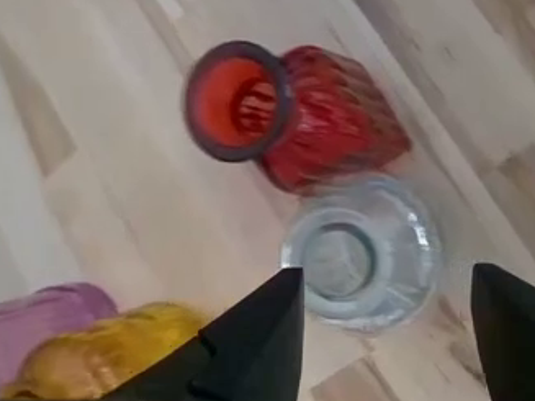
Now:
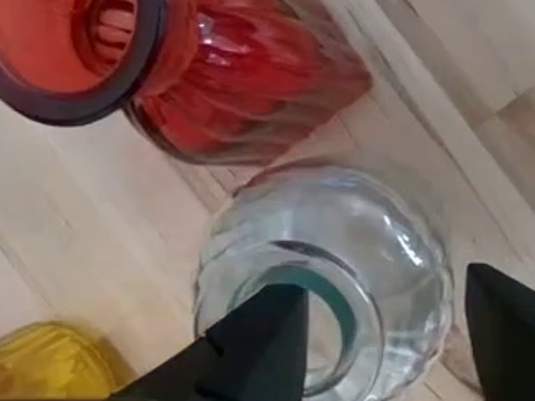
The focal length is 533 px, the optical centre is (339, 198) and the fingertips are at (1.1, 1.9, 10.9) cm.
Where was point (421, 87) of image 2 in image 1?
[444, 148]
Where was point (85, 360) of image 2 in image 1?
[186, 330]
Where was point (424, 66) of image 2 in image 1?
[447, 133]
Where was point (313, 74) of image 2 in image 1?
[367, 139]
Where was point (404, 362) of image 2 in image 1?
[402, 306]
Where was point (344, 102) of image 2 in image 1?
[389, 157]
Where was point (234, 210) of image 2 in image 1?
[310, 214]
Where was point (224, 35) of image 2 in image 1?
[314, 115]
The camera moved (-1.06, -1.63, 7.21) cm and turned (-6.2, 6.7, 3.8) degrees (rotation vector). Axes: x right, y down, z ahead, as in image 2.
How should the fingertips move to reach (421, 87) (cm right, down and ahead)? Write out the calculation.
In image 1: (444, 148)
Lens distortion: small
Without the rotation = (444, 148) rotated by (6.2, -6.7, -3.8) degrees = (376, 85)
Parallax in x = 376 - 421 = -45 px
Pixels from centre = 376 - 339 = 37 px
Depth = (focal length × move right - pixels from centre × move ahead) / parallax = (533 × (-1.06) - 37 × 7.21) / (-45) = (-564.98 - 266.77) / (-45) = -831.75 / (-45) = 18.5 cm
Right of the camera = (x - centre x) × depth / focal length = (421 - 339) × 18.5 / 533 = 2.8 cm
Down from the camera = (y - centre y) × depth / focal length = (87 - 198) × 18.5 / 533 = -3.9 cm
Offset = (right, down, depth) - fingertips = (2.8, -3.9, 18.5) - (1.1, 1.9, 10.9) = (1.7, -5.8, 7.6) cm
Would closing now pinch that exact spot? no
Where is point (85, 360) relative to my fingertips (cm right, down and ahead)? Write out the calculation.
In image 1: (186, 330)
Lens distortion: small
Without the rotation = (186, 330) rotated by (6.2, -6.7, -3.8) degrees = (128, 286)
Parallax in y = 286 - 360 = -74 px
Pixels from centre = 286 - 198 = 88 px
Depth = (focal length × move down - pixels from centre × move ahead) / parallax = (533 × (-1.63) - 88 × 7.21) / (-74) = (-868.79 - 634.48) / (-74) = -1503.27 / (-74) = 20.3 cm
Right of the camera ≈ -9.8 cm
Down from the camera ≈ 6.3 cm
Offset = (right, down, depth) - fingertips = (-9.8, 6.3, 20.3) - (1.1, 1.9, 10.9) = (-10.9, 4.4, 9.4) cm
Would closing now pinch that exact spot? no
